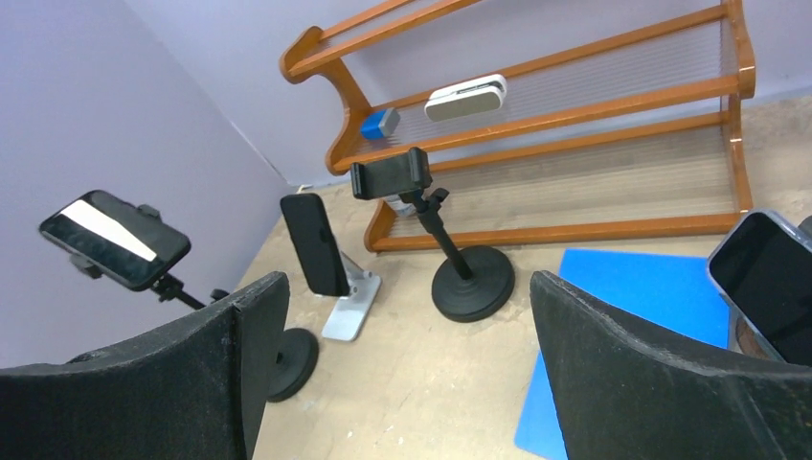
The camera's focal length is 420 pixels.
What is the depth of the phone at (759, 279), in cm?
31.9
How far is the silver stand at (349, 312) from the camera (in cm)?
61.3
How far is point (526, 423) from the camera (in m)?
0.401
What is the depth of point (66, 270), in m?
0.621
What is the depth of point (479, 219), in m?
0.619
